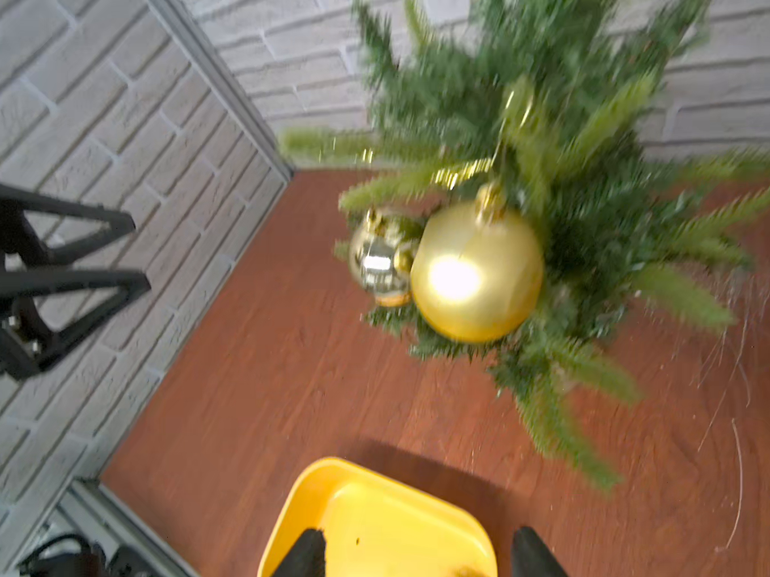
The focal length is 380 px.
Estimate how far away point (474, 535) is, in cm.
39.8
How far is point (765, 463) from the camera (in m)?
0.343
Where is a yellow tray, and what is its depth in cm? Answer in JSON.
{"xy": [409, 546], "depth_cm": 42.8}
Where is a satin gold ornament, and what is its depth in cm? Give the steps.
Location: (477, 270)
Endpoints: (443, 209), (509, 332)
Size in the image = sqrt((509 - 443)^2 + (332 - 209)^2) = 140 px
True size: about 6.0 cm
Distance = focal length * true size / size in the image = 380 * 6.0 / 140 = 16.3 cm
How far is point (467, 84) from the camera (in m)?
0.180
